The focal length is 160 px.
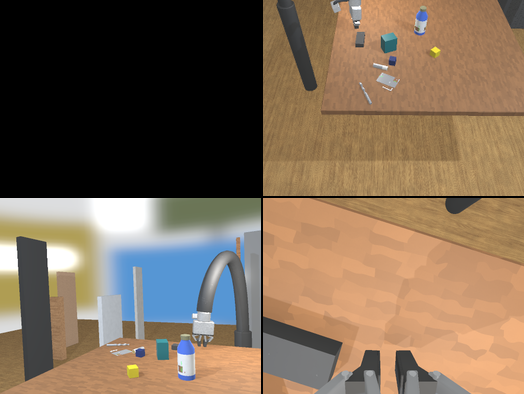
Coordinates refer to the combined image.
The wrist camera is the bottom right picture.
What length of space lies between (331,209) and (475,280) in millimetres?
123

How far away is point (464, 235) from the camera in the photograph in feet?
2.429

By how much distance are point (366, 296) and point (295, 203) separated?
0.087m

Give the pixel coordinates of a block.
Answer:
(282, 350)

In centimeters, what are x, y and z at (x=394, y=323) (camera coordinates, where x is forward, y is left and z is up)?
(13.7, 0.0, -2.5)

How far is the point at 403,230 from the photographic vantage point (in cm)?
12.0

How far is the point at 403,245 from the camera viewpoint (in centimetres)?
12.3

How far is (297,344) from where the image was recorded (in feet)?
0.384

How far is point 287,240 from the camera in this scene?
4.70 inches

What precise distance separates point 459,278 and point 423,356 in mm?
75

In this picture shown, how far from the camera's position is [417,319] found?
0.137 metres

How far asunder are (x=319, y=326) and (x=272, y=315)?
0.145 feet

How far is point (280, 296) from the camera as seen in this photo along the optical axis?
0.424 feet

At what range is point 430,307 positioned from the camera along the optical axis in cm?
13.5

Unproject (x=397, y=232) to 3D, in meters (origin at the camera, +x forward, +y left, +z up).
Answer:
(0.121, -0.003, 0.047)
